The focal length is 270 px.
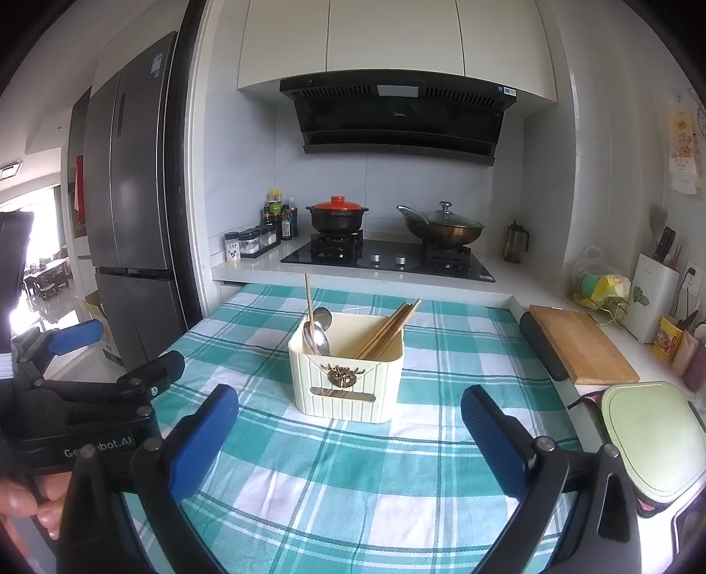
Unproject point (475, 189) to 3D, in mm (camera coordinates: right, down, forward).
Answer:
(606, -554, 1112)

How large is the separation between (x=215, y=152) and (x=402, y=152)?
0.780 meters

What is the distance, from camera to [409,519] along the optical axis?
24.6cm

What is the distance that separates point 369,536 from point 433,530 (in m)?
0.077

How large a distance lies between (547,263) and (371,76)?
0.947 metres

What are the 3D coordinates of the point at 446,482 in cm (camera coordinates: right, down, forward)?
(13.1, 23.8, 29.1)

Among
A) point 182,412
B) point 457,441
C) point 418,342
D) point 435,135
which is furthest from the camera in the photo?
point 435,135

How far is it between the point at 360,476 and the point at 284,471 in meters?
0.102

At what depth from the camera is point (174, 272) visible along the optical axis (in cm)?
87.7

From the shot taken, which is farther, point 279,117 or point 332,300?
point 279,117

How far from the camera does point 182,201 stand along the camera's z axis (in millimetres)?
740

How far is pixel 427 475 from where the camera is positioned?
12.02 inches

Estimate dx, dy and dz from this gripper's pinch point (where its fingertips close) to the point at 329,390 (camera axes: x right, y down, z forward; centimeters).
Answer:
(-2.8, 8.6, 24.7)

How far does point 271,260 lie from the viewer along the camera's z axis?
0.972m

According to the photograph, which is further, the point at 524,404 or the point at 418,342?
the point at 418,342

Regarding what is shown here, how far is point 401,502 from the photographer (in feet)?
0.887

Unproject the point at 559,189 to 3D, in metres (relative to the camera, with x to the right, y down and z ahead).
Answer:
(0.773, -0.425, 0.703)

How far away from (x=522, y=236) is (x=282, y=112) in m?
1.329

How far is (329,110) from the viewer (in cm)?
93.1

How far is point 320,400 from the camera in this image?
389mm

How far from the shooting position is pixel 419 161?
1.121 meters

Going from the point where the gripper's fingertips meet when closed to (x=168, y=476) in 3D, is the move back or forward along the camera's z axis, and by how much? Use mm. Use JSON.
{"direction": "back", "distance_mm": 74}

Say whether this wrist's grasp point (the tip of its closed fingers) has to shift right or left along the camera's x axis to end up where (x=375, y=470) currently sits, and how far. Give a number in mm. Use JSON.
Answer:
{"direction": "right", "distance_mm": 35}

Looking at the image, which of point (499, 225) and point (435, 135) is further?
point (499, 225)

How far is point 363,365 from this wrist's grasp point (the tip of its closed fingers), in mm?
223

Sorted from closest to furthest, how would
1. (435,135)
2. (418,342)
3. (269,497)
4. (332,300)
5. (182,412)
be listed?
(269,497), (182,412), (418,342), (332,300), (435,135)

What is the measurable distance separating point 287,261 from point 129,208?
0.762 metres
